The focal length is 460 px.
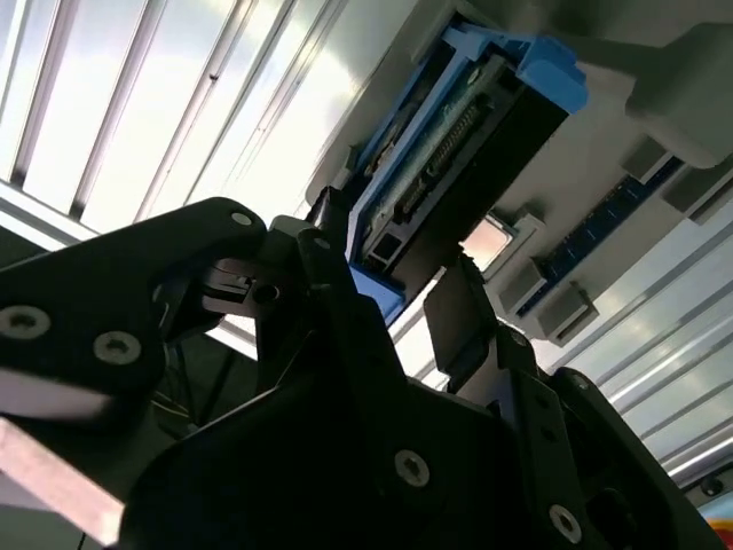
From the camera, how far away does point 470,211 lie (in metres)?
0.13

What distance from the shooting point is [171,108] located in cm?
27.2

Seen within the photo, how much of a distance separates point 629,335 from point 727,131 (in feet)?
0.84

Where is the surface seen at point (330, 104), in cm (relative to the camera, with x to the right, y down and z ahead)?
(-2.0, -9.9, 26.7)

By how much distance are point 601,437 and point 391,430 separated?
6.0 cm

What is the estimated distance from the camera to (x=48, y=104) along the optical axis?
275 millimetres

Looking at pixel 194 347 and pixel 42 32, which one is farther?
pixel 194 347

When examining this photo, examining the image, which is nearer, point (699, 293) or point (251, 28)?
point (251, 28)

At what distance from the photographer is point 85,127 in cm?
28.0

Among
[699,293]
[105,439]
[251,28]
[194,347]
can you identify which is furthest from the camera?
[194,347]

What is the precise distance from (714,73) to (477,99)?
6.1 cm

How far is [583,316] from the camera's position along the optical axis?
29.8 cm

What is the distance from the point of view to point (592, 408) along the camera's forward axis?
4.17 inches

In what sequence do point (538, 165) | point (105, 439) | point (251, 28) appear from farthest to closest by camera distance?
point (538, 165) → point (251, 28) → point (105, 439)

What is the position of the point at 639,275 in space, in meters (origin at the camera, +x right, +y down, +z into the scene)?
(0.192, 0.002, 0.314)

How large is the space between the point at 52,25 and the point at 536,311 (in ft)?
1.13

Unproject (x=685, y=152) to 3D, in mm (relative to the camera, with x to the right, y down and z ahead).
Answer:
(92, -34, 128)

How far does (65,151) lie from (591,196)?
33.3 cm

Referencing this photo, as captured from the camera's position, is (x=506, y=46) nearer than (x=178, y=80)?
Yes

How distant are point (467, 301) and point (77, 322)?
0.10 metres

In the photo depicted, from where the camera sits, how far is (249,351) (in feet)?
1.20

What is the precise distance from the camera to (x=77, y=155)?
29.0 cm

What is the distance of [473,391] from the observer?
109 mm
